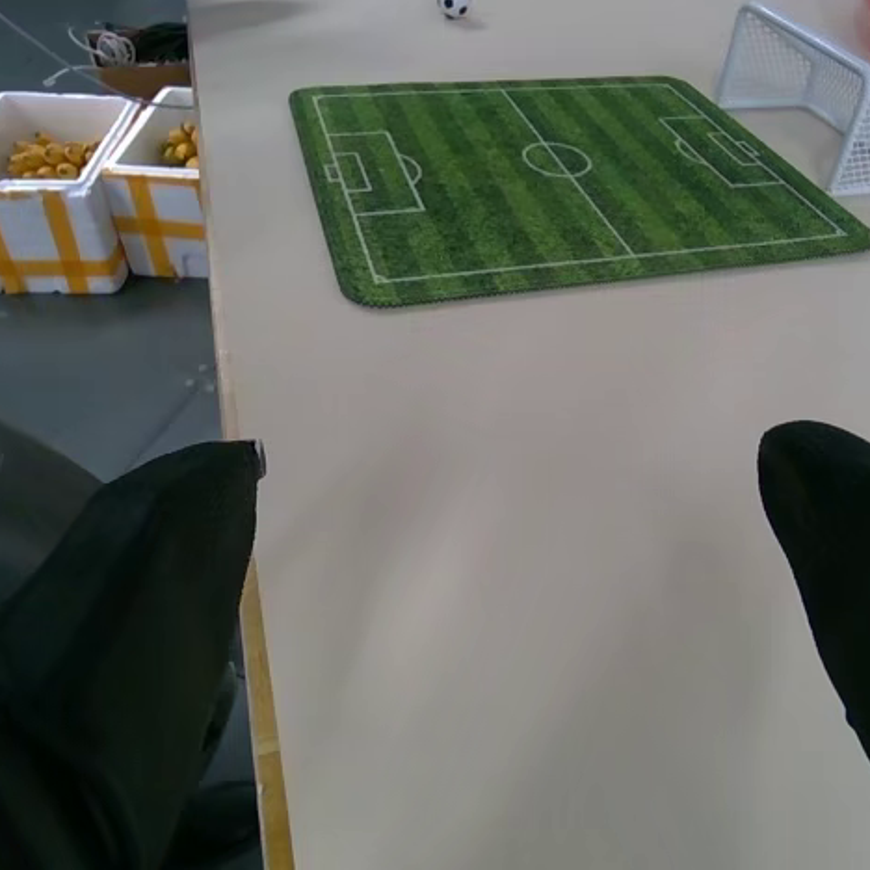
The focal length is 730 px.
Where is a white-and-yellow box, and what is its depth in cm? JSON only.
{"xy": [134, 173], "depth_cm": 137.5}
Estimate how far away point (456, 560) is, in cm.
17.9
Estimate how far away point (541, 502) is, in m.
0.194
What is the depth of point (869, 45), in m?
0.539
